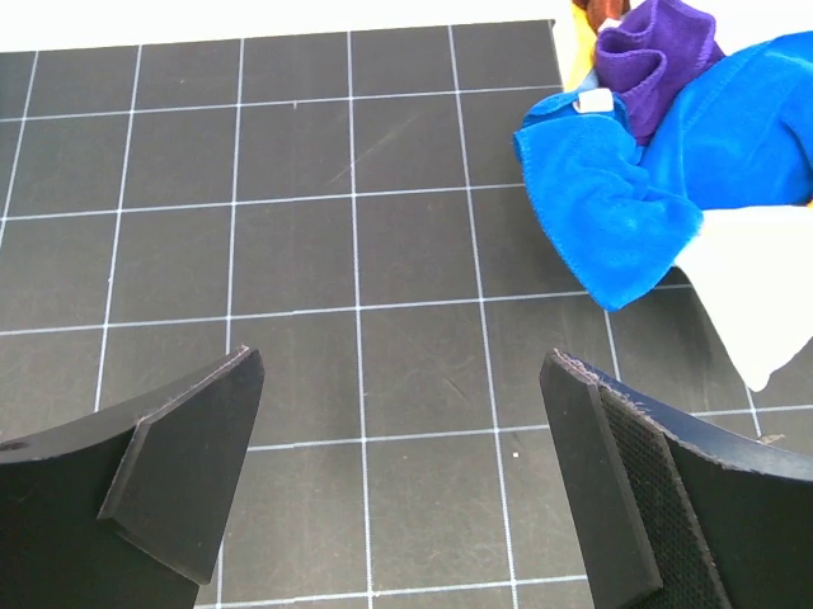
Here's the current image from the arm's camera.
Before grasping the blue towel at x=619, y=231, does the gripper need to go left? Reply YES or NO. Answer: NO
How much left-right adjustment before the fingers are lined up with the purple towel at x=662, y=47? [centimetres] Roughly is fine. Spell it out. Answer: eighteen centimetres right
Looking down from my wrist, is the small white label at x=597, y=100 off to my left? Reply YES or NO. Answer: NO
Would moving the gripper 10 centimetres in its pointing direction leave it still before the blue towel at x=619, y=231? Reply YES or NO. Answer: YES
